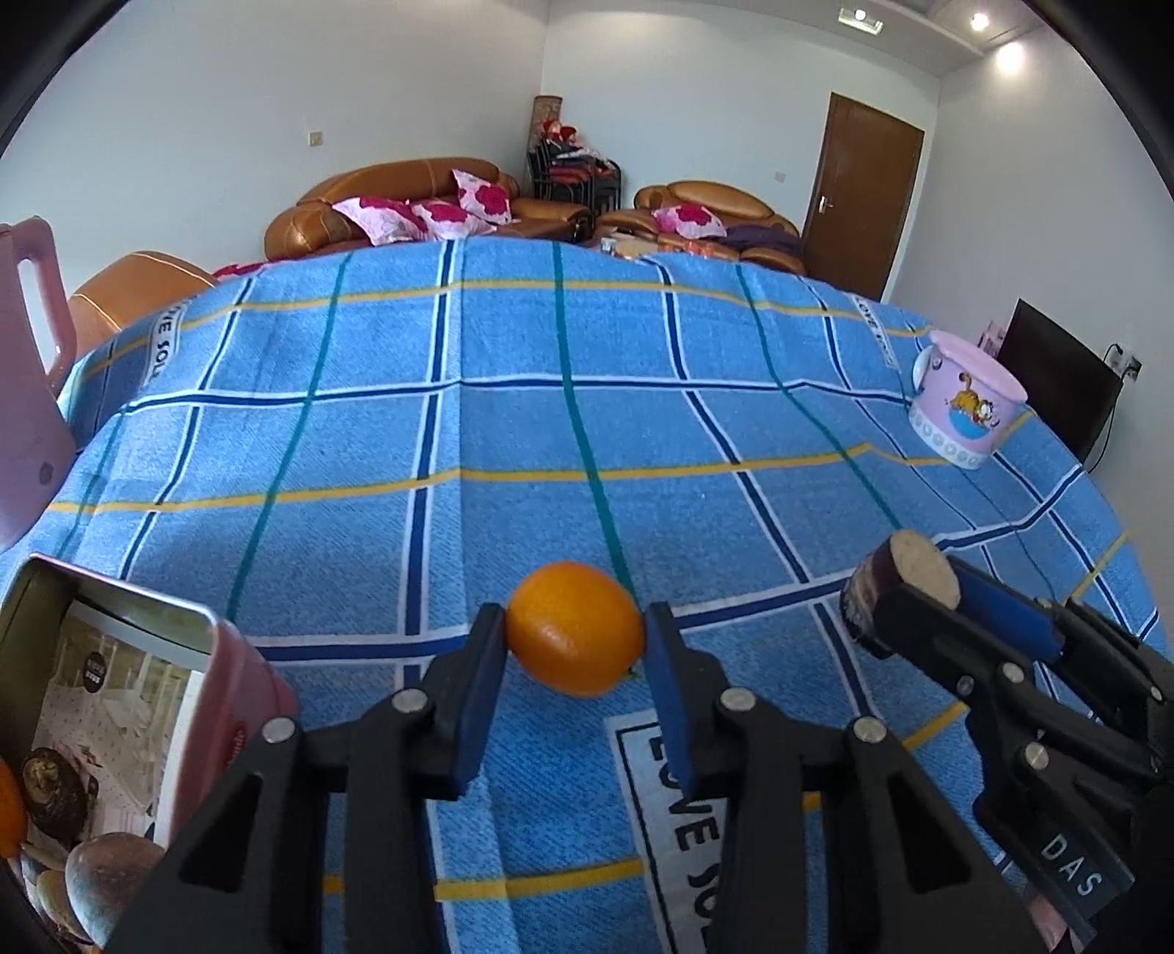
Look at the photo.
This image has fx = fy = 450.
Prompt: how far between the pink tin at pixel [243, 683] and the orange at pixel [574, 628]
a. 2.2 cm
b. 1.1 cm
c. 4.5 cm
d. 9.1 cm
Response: d.

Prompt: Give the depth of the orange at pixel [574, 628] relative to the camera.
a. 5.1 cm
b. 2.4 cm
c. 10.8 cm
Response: c.

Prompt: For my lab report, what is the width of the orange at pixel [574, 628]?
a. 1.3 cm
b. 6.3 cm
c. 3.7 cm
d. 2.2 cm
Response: c.

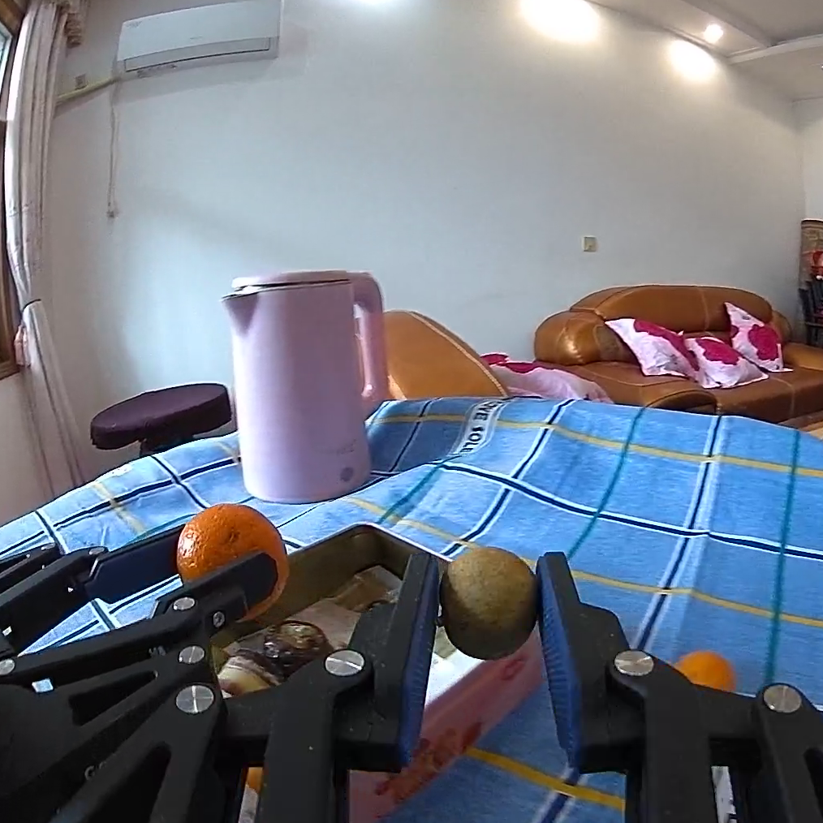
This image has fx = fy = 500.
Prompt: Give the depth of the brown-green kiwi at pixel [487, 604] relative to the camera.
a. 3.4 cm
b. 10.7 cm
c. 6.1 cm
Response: b.

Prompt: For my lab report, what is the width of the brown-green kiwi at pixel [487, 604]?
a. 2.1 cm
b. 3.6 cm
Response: a.

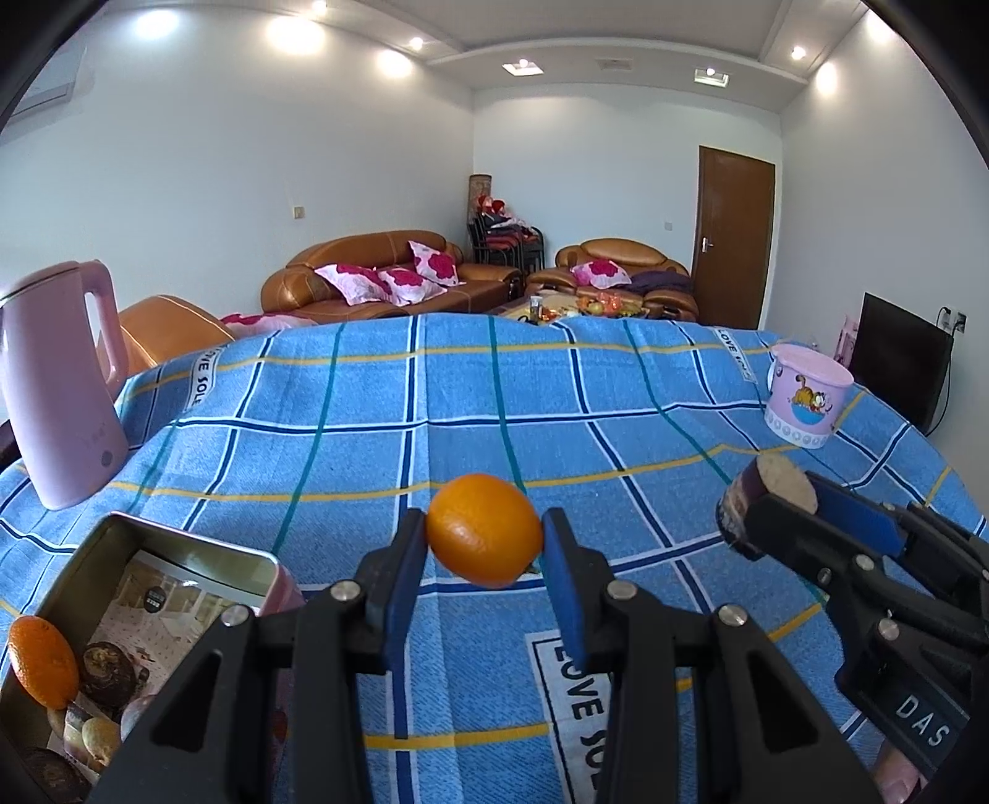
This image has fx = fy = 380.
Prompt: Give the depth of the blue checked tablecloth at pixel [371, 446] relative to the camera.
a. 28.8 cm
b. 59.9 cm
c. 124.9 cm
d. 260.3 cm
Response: a.

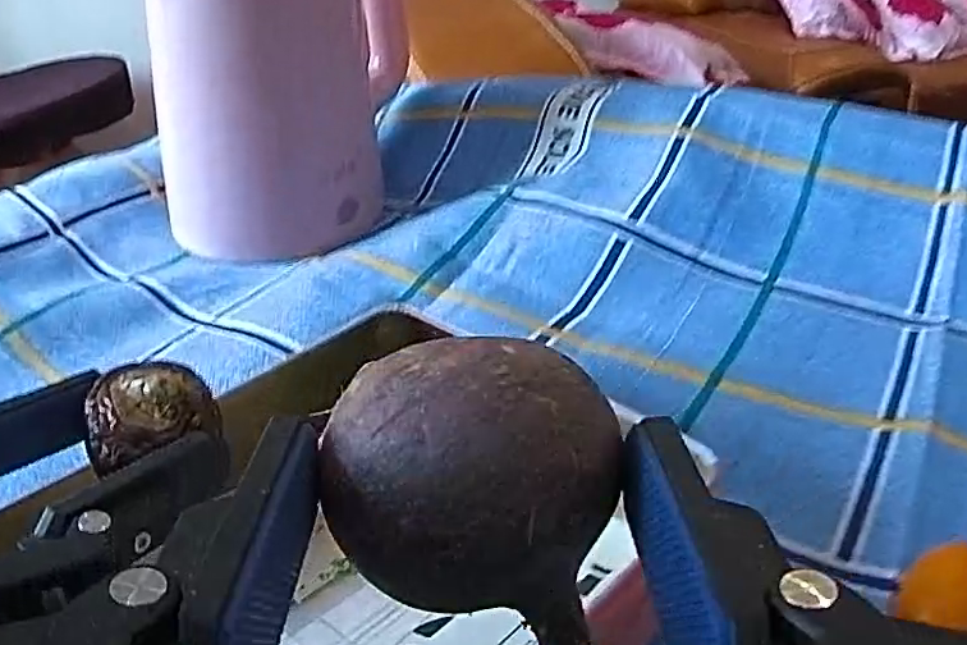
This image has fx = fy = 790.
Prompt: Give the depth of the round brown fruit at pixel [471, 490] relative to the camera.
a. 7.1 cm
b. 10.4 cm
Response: b.

